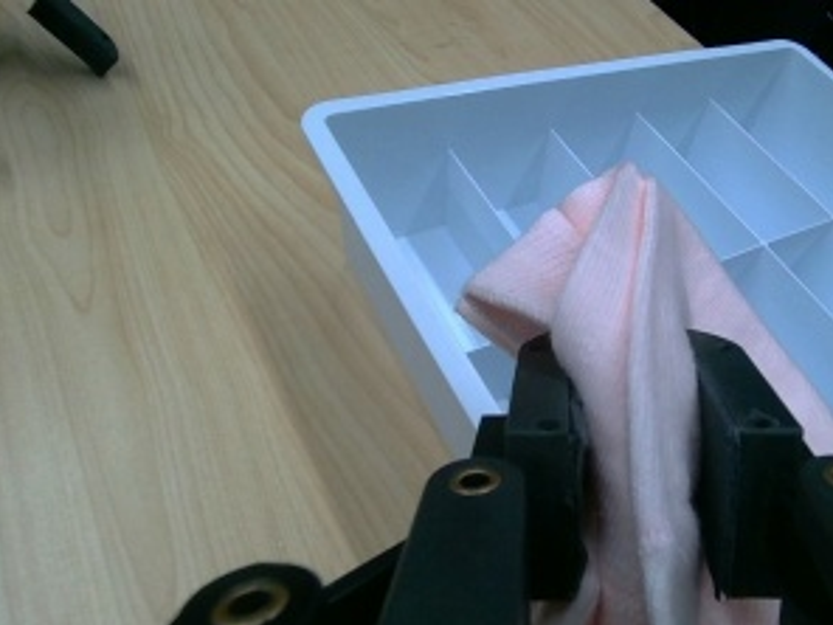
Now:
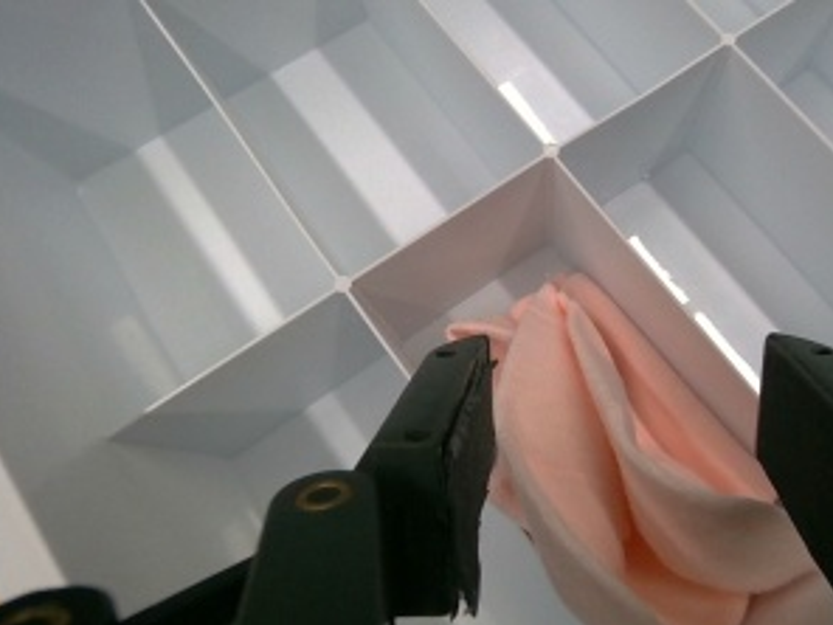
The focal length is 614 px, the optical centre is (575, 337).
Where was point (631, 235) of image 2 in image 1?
hidden
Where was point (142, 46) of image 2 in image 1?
[431, 186]
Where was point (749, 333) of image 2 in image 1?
hidden
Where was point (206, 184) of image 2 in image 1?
[431, 270]
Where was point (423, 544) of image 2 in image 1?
on the gripper
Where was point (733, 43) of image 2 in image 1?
[767, 246]
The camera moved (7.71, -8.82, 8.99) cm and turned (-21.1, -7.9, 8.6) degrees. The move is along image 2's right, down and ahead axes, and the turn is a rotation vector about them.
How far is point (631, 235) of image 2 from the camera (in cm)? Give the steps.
Match in image 1: hidden, so can't triangulate
Estimated depth: about 20.0 cm
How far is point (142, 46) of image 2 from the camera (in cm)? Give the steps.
Match in image 1: (431, 186)
Lens distortion: small
Without the rotation = (431, 186) rotated by (21.1, 7.9, -8.6) degrees = (459, -60)
Parallax in x = 459 - 142 = 317 px
Pixels from centre = 459 - 575 = -116 px
Depth = (focal length * move right - pixels from centre * move ahead) / parallax = (614 * 7.71 - (-116) * 8.99) / 317 = (4733.94 - (-1042.84)) / 317 = 5776.78 / 317 = 18.2 cm
